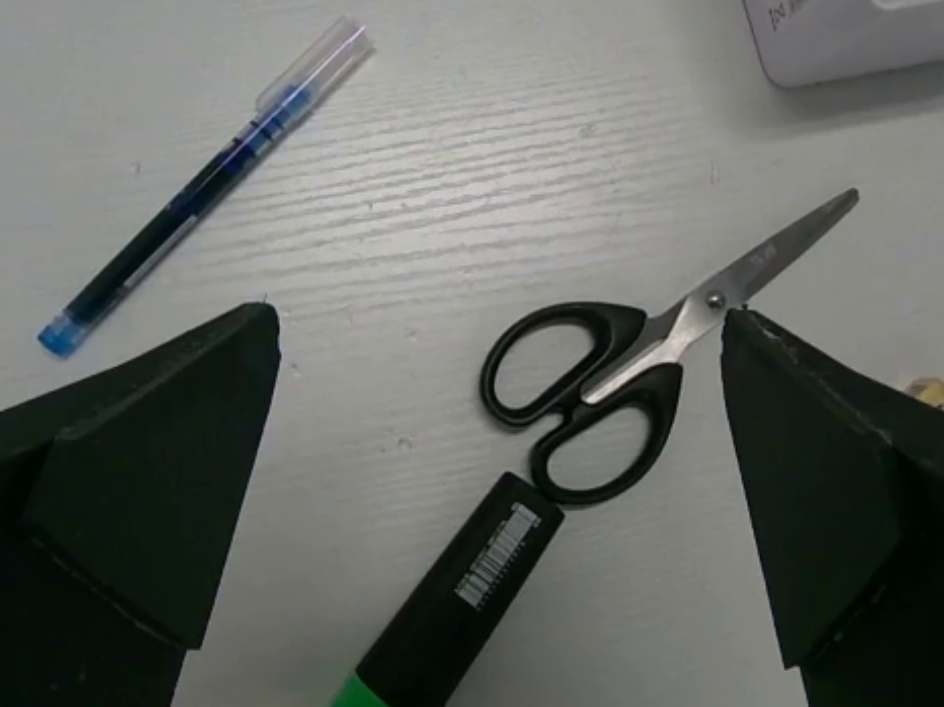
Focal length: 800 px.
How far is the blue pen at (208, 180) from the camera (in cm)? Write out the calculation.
True span ≈ 14.4 cm
Edges: (44, 345), (363, 26)
Span in the image = √((363 - 44)² + (345 - 26)²) = 451 px
Distance from the camera = focal length × true span / span in the image = 800 × 14.4 / 451 = 25.5 cm
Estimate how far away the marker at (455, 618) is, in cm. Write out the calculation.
True span ≈ 2.6 cm
Edges: (416, 590), (487, 641)
Span in the image = √((487 - 416)² + (641 - 590)²) = 87 px
Distance from the camera = focal length × true span / span in the image = 800 × 2.6 / 87 = 23.9 cm
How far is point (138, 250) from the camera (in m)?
0.248
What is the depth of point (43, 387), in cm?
24.0
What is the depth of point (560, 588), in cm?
25.4
